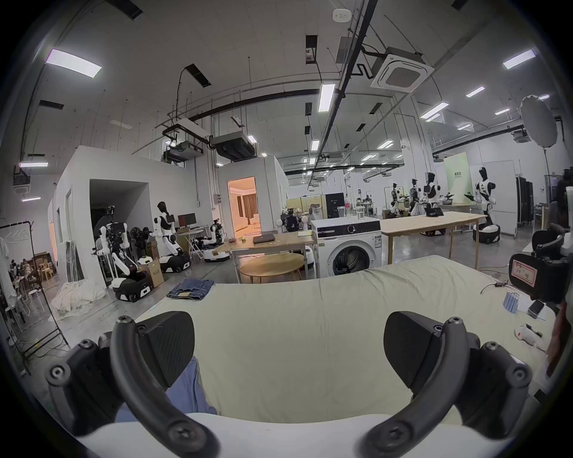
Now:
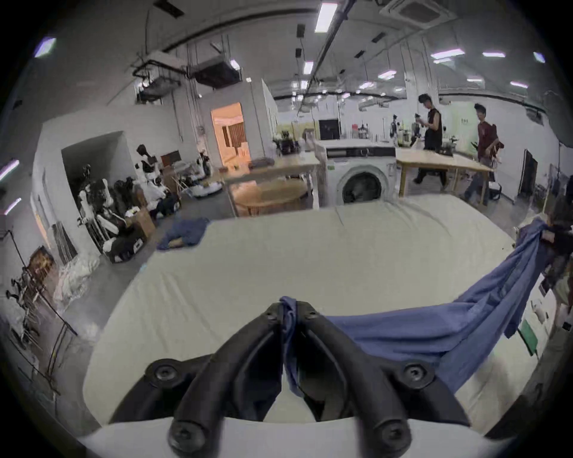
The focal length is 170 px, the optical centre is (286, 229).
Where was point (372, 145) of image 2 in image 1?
[358, 222]
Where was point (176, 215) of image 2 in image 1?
[185, 273]
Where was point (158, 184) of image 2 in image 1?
[173, 242]
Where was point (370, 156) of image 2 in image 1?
[357, 231]
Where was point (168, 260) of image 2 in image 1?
[175, 307]
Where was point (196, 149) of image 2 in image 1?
[211, 215]
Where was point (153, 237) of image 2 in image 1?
[161, 287]
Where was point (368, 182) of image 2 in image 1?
[359, 254]
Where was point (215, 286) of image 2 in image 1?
[210, 330]
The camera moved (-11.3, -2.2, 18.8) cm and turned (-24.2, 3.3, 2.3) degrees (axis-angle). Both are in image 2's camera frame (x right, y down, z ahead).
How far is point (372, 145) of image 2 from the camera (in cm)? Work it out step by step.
Same point in image 1: (358, 222)
Lens distortion: too large to triangulate
Depth by eye ≈ 104.4 cm
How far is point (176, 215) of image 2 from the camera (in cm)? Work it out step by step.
Same point in image 1: (185, 273)
Lens distortion: too large to triangulate
Depth by eye ≈ 279.5 cm
